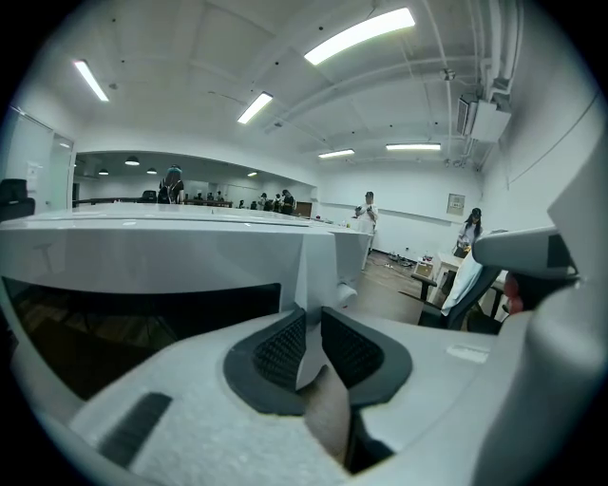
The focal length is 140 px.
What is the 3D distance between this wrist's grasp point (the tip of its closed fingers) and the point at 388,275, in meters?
3.31

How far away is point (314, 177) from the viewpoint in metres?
5.74

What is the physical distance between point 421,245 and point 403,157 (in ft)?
9.08

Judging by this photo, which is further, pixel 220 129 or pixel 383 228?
pixel 383 228

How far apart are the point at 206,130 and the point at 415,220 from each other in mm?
6489

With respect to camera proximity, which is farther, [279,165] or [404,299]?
[279,165]

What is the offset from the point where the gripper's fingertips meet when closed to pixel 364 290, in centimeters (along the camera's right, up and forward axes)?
(22.5, -15.3, 44.2)

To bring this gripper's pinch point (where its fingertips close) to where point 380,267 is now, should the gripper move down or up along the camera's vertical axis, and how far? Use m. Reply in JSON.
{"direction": "down", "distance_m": 0.597}

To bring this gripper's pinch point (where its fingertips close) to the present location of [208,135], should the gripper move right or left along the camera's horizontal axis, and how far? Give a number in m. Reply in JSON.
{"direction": "left", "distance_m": 2.677}

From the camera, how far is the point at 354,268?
0.544 ft

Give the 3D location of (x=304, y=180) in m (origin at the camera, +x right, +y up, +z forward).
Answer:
(-0.129, 2.413, 5.486)

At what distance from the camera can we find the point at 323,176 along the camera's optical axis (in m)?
5.86

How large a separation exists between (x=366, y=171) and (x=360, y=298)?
5.29 meters

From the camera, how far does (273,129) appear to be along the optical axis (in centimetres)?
369.9

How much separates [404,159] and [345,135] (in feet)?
6.60

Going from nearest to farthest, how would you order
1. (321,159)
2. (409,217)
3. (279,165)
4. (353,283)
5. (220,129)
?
1. (353,283)
2. (220,129)
3. (409,217)
4. (279,165)
5. (321,159)

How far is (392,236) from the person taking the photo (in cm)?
426.3

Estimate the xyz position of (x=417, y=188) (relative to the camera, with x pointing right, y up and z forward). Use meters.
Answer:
(3.304, 1.587, 3.563)

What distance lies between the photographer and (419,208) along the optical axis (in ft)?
11.80

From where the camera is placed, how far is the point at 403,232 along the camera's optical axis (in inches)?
158.37

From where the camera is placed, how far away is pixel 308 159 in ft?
17.28

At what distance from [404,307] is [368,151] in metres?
5.03

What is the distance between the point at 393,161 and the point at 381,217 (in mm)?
1932

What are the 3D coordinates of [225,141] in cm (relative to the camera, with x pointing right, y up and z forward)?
(-231.8, 280.7, 325.3)

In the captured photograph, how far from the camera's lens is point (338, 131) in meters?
3.47

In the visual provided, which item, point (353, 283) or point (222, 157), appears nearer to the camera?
point (353, 283)

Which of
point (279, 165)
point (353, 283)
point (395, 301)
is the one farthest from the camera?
point (279, 165)
